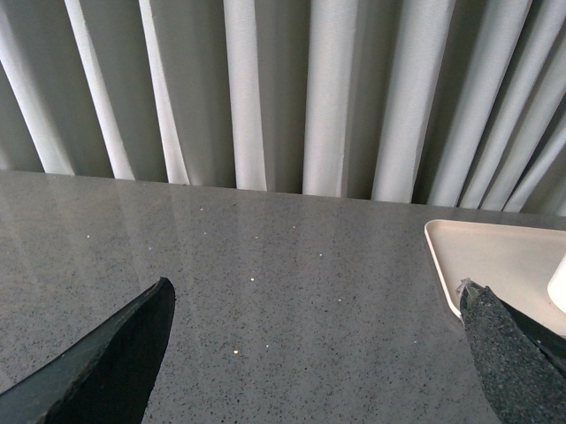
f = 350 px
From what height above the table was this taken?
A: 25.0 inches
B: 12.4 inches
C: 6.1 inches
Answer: B
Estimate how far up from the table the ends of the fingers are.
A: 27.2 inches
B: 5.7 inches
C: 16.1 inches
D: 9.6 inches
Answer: D
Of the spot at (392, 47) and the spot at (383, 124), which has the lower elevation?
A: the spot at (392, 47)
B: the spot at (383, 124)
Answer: B
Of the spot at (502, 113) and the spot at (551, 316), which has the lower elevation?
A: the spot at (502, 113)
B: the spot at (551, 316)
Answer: B
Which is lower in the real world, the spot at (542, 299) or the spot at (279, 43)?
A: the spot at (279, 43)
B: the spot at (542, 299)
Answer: B
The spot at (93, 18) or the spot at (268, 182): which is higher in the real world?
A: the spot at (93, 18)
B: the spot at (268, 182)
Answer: A
